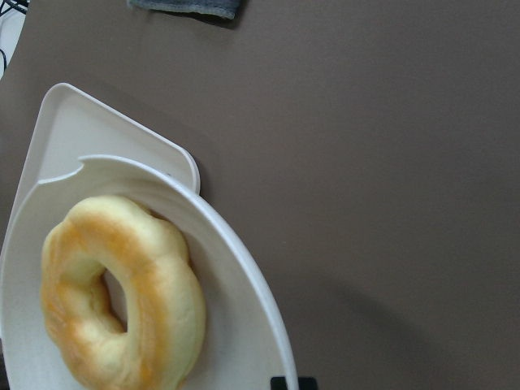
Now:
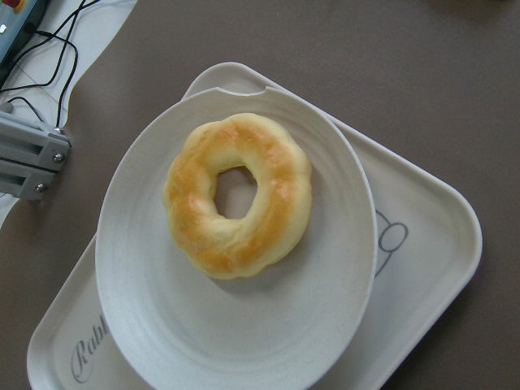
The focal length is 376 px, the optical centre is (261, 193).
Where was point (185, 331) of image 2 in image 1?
hidden
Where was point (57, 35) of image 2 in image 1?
out of view
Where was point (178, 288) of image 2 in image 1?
hidden
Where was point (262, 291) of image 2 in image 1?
hidden
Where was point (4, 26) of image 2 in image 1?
out of view
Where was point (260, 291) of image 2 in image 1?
hidden
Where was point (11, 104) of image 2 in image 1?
out of view
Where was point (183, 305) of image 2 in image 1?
hidden
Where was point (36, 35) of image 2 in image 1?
out of view
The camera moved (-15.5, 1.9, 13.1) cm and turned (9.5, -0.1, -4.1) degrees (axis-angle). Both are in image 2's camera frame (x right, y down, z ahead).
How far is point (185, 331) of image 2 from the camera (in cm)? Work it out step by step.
Same point in image 1: hidden, so can't triangulate
Estimated depth ≈ 25.7 cm
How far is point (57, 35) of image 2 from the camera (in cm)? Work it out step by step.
Same point in image 1: out of view, so can't triangulate
Estimated depth ≈ 52.0 cm
